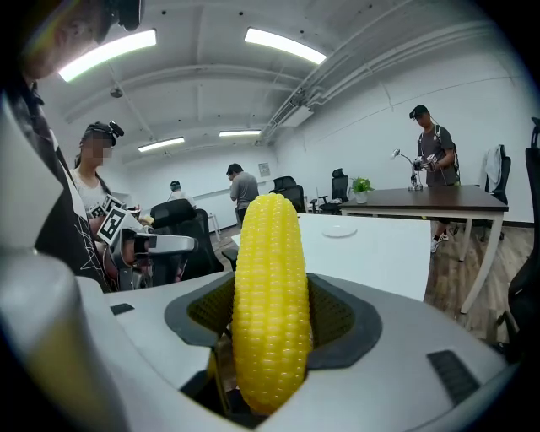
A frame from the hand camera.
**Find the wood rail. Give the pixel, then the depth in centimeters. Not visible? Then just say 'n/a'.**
n/a

